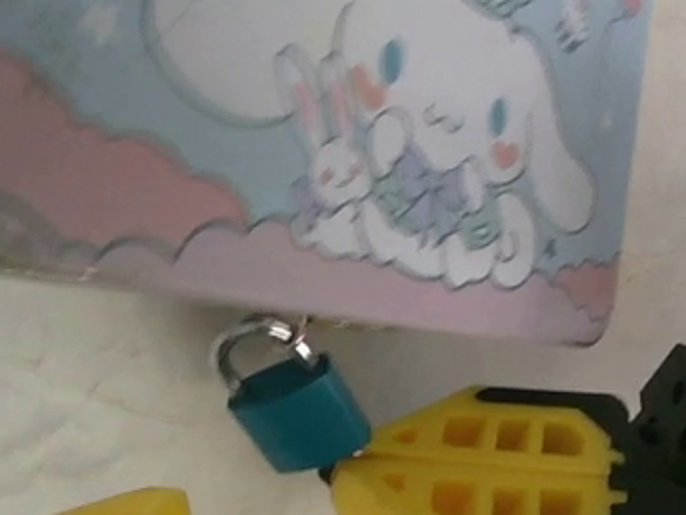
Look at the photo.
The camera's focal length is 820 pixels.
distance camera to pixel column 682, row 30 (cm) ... 42.1
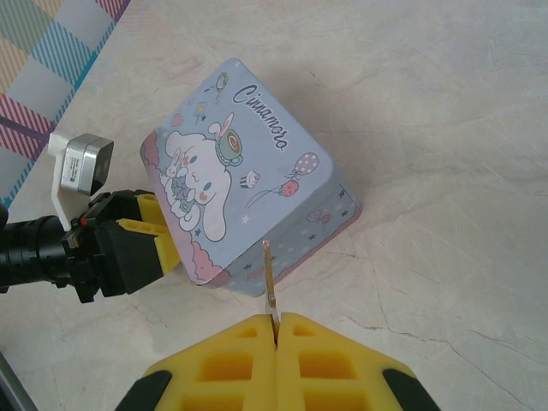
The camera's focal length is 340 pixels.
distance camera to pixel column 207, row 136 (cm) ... 27.2
